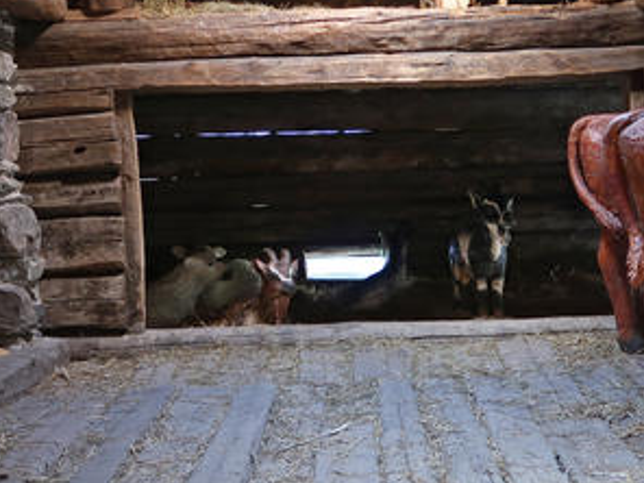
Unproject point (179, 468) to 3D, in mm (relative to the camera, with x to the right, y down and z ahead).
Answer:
(-603, 956, 3782)

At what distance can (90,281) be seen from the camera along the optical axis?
625 centimetres

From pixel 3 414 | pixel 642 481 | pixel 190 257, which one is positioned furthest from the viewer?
pixel 190 257

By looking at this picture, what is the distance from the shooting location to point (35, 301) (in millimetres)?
6033

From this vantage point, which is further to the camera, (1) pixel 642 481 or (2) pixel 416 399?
(2) pixel 416 399

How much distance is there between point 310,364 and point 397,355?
59 centimetres

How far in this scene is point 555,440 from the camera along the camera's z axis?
3961 millimetres

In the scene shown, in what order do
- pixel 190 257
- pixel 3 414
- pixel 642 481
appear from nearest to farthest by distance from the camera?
pixel 642 481, pixel 3 414, pixel 190 257

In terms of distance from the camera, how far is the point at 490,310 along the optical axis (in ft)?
27.9

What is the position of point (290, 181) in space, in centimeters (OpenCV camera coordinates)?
(-34, -69, 949)

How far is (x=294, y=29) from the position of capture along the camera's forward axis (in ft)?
19.6

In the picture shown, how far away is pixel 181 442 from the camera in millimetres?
4142

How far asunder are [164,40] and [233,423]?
2935 mm

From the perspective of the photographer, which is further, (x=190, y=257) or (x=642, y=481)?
(x=190, y=257)

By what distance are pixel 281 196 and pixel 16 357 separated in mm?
4518

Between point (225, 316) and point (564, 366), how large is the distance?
373cm

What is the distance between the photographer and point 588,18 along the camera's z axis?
591cm

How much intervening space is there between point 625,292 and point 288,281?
376 centimetres

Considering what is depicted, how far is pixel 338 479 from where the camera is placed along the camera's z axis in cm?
359

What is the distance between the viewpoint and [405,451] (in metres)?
3.89

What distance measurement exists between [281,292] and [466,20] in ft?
11.4

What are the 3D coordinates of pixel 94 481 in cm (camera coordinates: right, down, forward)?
(-93, 97, 366)

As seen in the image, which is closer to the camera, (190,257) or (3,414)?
(3,414)
